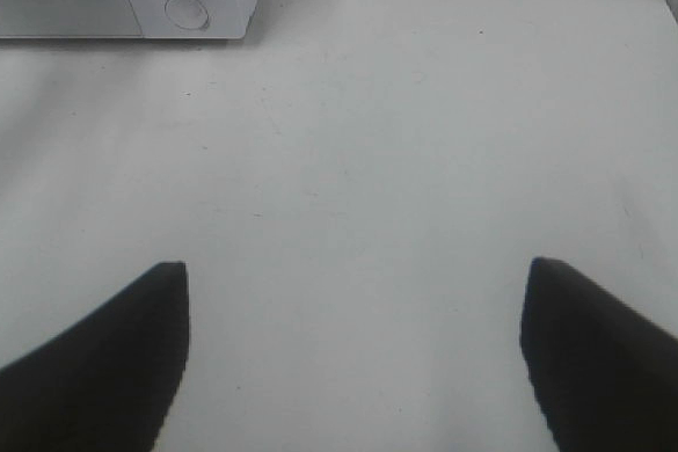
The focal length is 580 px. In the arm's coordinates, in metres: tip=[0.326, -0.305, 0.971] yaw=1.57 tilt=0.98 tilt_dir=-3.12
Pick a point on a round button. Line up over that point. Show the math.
Round button: at (187, 12)
Spot straight below the gripper: below the picture
Offset right in the picture ~ -0.143 m
Offset up in the picture ~ 0.347 m
Picture right, in the arm's axes = (cos(yaw), sin(yaw)) = (cos(1.57), sin(1.57)) = (0.001, 1.000)
Picture up, in the arm's axes = (-sin(yaw), cos(yaw)) = (-1.000, 0.001)
Move = offset right * picture right + offset up * picture up = -0.143 * (0.001, 1.000) + 0.347 * (-1.000, 0.001) = (-0.347, -0.143) m
Target = tip + move = (0.326, -0.305) + (-0.347, -0.143) = (-0.021, -0.448) m
Distance to move = sqrt((-0.347)**2 + (-0.143)**2) = 0.375 m
Lined up before moving (within 0.02 m)? 0.375 >= 0.02, so no
